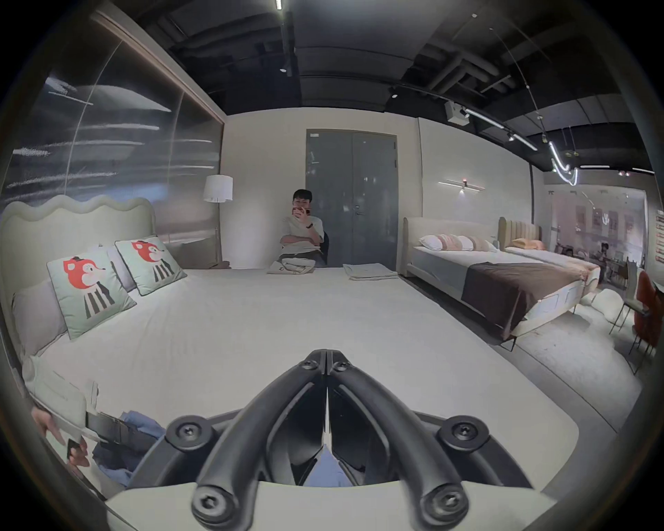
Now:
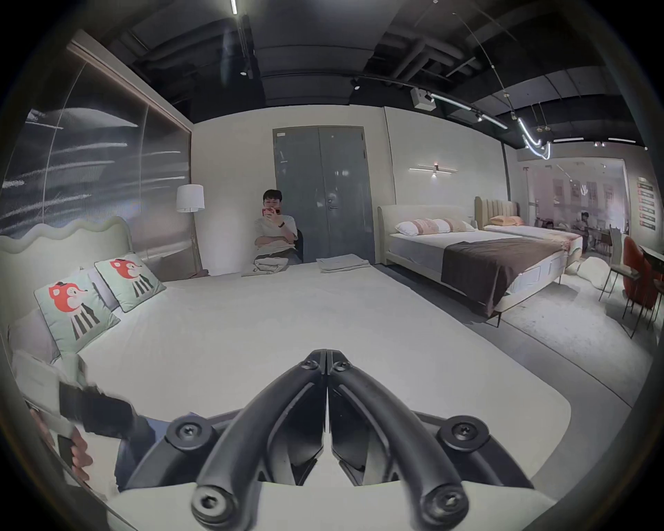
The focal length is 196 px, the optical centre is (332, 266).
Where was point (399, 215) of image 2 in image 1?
[424, 228]
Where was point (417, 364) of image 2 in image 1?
[450, 382]
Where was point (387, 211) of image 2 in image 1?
[413, 223]
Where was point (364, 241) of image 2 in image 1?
[386, 251]
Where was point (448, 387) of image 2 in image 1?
[478, 405]
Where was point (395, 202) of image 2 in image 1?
[421, 215]
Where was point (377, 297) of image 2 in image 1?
[408, 311]
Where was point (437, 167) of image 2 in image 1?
[465, 183]
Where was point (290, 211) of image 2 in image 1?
[318, 212]
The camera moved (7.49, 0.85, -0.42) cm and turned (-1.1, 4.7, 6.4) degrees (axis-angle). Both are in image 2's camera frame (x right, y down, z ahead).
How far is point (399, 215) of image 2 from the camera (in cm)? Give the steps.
Match in image 1: (424, 228)
Lens distortion: too large to triangulate
Depth ≈ 288.6 cm
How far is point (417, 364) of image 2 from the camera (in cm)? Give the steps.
Match in image 1: (450, 382)
Lens distortion: too large to triangulate
Depth ≈ 36.2 cm
